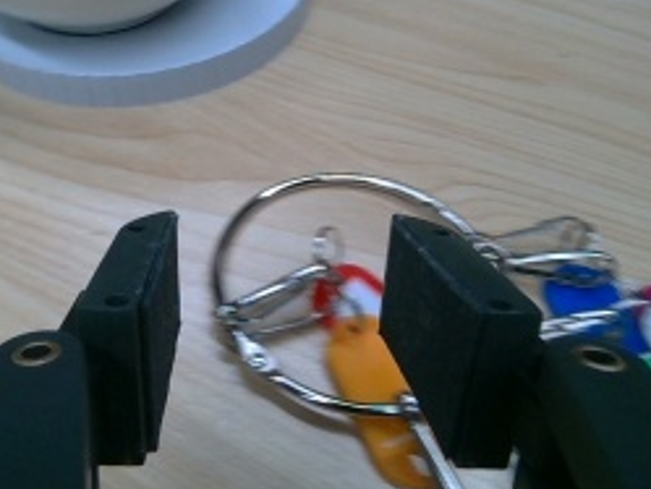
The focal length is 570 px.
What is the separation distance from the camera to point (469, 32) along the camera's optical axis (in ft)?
0.863

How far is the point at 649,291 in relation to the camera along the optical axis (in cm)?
19.2

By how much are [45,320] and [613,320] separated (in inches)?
6.58

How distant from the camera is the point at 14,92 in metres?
0.211

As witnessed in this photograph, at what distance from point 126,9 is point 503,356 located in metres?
0.179

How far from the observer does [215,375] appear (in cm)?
15.8

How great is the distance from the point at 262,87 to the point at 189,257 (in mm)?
86

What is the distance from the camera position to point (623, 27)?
27.7cm

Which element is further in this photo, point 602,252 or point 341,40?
point 341,40

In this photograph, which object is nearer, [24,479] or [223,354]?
[24,479]

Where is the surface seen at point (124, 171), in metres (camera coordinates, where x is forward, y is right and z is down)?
(0.195, -0.072, -0.026)

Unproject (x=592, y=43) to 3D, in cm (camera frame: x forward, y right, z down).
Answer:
(26.8, 11.5, -8.8)

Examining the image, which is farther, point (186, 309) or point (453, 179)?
point (453, 179)

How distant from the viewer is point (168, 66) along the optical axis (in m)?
0.207

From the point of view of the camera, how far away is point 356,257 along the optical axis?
0.187 meters

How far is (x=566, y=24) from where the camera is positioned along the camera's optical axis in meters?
0.275

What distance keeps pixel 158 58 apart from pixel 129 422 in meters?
0.171

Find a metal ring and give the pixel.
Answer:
(312, 186)
